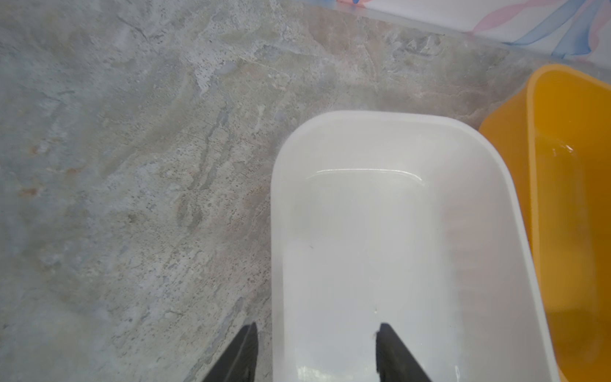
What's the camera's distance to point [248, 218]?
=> Around 0.195 m
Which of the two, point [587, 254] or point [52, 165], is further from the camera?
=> Point [587, 254]
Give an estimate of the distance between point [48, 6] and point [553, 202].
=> Around 0.481 m
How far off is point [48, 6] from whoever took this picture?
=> Around 0.207 m
